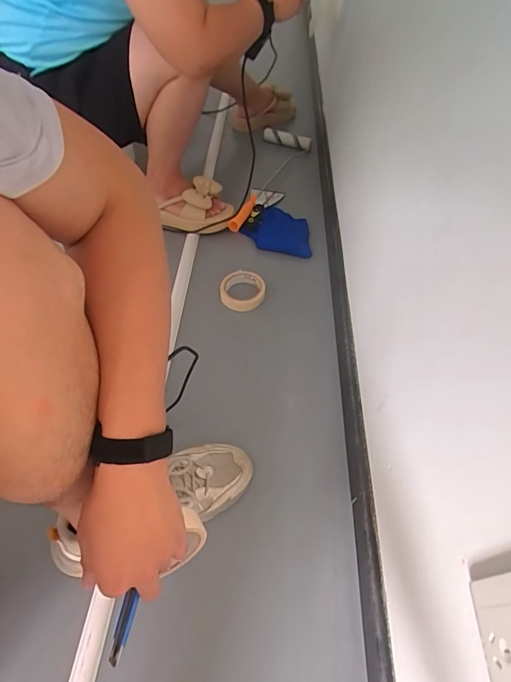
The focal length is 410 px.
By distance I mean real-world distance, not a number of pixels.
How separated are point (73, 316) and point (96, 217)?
90 mm

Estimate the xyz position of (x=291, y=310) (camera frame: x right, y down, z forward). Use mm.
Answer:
(91, -76, 1020)

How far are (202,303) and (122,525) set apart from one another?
80.2 cm

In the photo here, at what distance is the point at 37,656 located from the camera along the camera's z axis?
20.56 inches

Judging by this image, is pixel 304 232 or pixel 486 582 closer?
pixel 486 582

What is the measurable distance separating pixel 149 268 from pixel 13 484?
18.8 cm

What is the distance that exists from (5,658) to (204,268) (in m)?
0.817

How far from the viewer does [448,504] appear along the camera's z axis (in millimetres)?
491

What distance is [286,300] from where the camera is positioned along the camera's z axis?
3.346 feet

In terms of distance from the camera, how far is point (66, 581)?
581 millimetres

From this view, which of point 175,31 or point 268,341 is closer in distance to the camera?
point 175,31

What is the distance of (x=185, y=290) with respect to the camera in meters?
1.092

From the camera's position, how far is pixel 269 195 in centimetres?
115.9

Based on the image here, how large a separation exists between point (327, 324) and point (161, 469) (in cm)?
70.3

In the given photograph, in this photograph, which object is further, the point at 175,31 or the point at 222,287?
the point at 222,287

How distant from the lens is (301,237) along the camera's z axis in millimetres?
1031

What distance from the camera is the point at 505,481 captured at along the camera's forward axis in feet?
1.499

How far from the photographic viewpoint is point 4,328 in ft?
0.719

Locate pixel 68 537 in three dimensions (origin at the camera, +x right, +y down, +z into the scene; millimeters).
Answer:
(-231, 242, 503)

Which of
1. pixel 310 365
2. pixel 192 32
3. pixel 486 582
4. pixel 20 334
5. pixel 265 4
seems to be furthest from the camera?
pixel 310 365

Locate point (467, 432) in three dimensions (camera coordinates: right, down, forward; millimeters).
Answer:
(256, 110, 490)

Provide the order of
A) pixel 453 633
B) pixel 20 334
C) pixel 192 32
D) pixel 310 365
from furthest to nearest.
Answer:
pixel 310 365 > pixel 192 32 > pixel 453 633 > pixel 20 334

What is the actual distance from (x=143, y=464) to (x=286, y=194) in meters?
0.966
